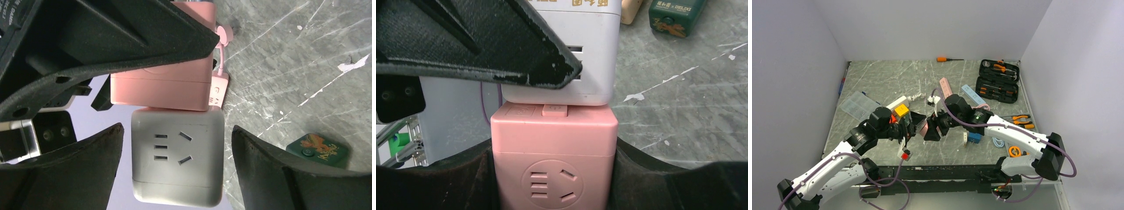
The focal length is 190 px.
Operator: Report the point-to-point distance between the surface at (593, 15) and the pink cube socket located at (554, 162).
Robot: 68mm
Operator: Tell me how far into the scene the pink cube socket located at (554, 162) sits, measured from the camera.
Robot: 89mm
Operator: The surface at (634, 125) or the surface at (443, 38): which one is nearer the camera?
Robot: The surface at (443, 38)
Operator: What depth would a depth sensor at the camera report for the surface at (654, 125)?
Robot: 292mm
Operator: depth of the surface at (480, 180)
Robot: 80mm
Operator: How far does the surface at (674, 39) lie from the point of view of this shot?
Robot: 283mm
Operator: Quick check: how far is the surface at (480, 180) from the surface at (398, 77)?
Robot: 134mm
